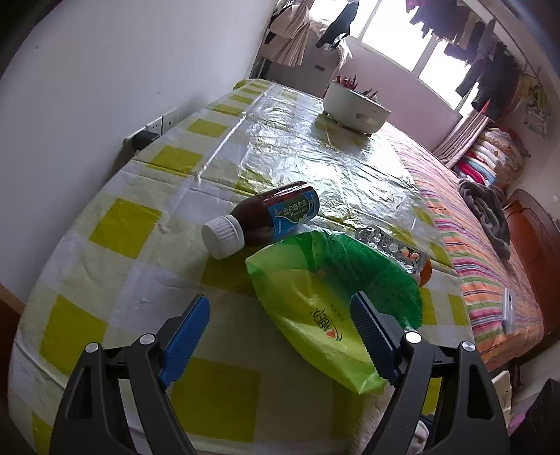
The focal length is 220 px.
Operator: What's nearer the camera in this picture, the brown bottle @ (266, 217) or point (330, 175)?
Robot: The brown bottle @ (266, 217) is nearer the lens.
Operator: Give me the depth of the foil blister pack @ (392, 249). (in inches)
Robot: Roughly 8.4 in from the viewpoint.
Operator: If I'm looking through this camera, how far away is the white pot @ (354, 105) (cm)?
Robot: About 49.7 cm.
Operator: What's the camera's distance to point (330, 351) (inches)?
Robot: Looks like 4.6 in.
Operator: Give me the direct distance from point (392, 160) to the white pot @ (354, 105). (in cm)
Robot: Looks like 19.7 cm.
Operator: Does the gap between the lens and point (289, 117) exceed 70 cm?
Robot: No.
